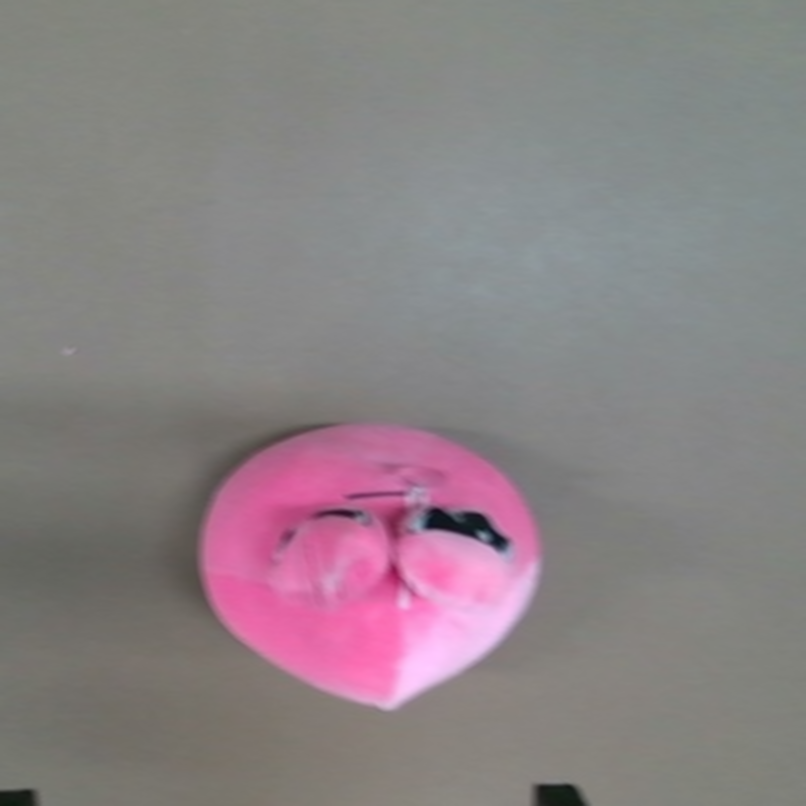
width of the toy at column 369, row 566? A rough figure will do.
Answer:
~18 cm
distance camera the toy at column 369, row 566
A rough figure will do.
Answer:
~37 cm
